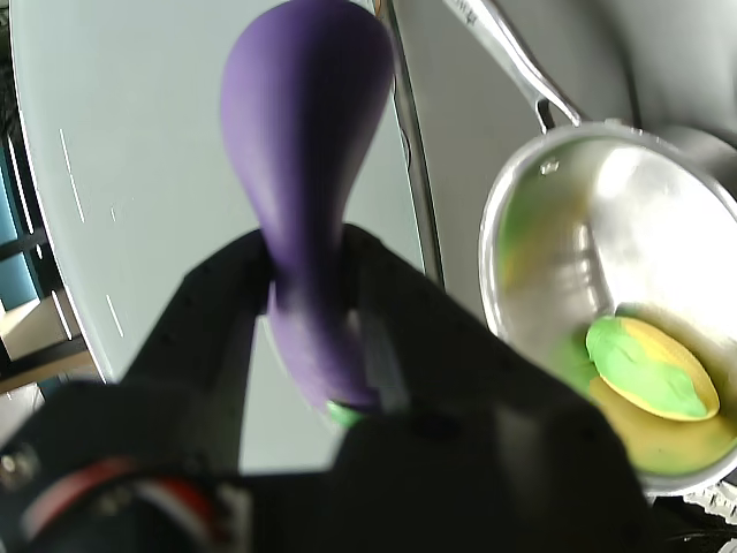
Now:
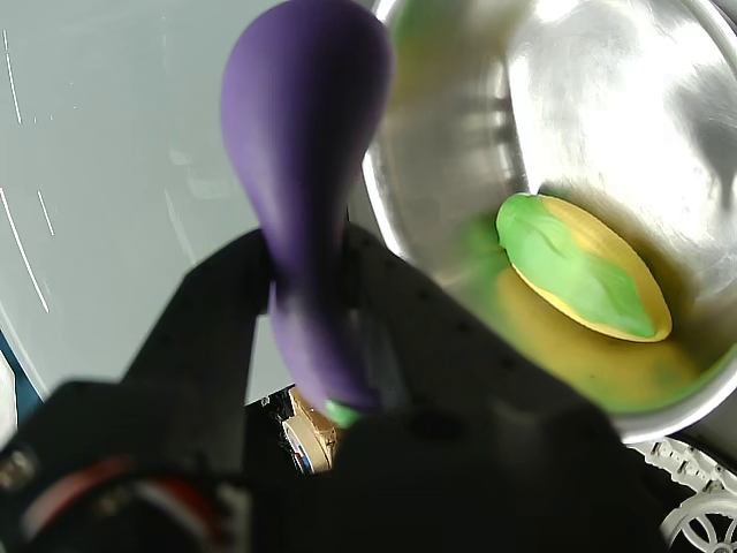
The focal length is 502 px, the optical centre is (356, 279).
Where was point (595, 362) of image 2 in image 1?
[664, 440]
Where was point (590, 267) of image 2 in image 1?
[657, 369]
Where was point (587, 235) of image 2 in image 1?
[655, 345]
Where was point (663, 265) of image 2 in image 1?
[713, 361]
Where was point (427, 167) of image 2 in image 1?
[534, 305]
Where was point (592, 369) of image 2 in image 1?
[662, 445]
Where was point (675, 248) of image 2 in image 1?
[720, 346]
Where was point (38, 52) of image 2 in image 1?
[168, 190]
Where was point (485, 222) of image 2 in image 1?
[577, 343]
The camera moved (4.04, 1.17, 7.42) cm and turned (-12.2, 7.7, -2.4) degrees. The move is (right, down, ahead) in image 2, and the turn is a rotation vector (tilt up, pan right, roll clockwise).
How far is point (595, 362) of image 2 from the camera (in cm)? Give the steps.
In image 1: (664, 440)
Lens distortion: too large to triangulate
Depth by eye ≈ 21.7 cm
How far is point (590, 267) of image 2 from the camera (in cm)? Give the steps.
In image 1: (657, 369)
Lens distortion: too large to triangulate
Depth by eye ≈ 22.0 cm
